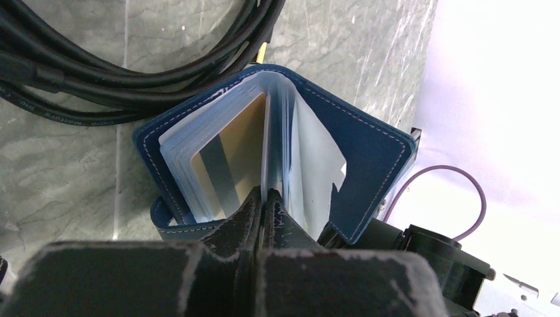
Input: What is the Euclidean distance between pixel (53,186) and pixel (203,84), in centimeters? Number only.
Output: 7.5
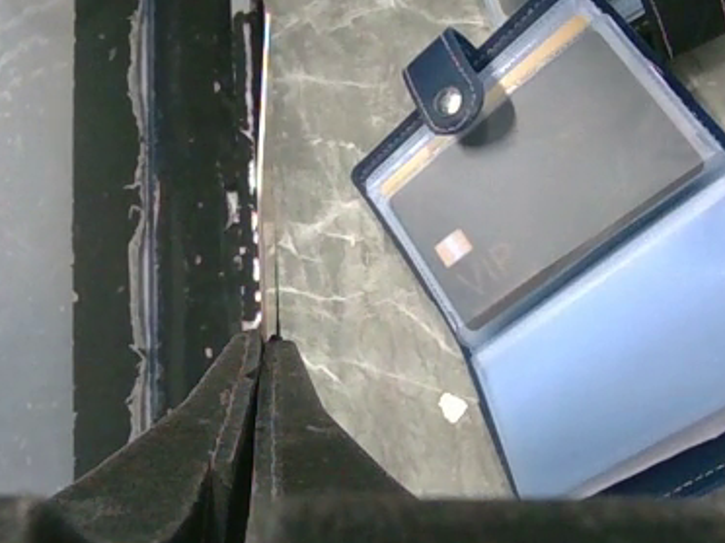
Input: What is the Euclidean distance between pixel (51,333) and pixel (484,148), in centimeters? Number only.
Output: 24.7
